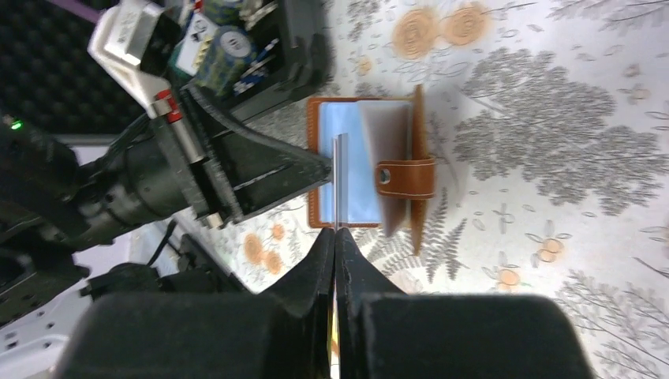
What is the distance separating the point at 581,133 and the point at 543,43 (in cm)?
6.2

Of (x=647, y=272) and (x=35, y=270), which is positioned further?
(x=35, y=270)

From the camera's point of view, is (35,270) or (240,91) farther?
(240,91)

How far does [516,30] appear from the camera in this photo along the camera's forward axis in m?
0.225

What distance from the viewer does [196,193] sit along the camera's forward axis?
0.738ft

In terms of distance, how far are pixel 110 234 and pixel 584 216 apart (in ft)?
1.045

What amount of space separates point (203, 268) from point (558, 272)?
1.399 ft

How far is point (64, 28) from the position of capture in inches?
14.81

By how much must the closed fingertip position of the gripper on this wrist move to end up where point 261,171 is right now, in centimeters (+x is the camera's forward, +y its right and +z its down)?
(9.9, -5.5, -3.4)

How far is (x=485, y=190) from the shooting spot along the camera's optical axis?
244 mm

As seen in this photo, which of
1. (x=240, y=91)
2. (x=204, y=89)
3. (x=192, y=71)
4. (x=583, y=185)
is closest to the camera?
(x=583, y=185)

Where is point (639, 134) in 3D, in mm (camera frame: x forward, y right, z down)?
(189, 169, -33)

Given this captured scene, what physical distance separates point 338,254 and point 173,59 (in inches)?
14.73

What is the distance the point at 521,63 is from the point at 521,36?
17 mm

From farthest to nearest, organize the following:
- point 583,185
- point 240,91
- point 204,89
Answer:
point 240,91 > point 204,89 > point 583,185

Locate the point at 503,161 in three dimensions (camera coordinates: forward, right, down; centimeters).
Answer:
(23.5, 11.5, -2.2)

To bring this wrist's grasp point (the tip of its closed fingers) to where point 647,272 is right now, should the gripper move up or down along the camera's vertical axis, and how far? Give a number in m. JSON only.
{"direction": "down", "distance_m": 0.026}

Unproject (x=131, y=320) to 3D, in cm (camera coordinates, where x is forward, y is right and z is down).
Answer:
(3.2, -2.0, 1.2)

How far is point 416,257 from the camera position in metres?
0.283

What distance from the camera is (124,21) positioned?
0.679 ft

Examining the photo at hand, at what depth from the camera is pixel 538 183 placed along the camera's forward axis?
0.222 meters

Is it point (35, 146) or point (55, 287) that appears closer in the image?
point (35, 146)

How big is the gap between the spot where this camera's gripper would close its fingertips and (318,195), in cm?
12.4

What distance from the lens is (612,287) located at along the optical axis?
0.657ft

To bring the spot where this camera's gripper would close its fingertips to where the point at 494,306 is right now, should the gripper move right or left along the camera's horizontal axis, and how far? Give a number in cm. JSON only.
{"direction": "right", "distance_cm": 1.6}

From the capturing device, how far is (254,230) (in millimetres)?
427

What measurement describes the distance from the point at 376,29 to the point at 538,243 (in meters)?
0.213
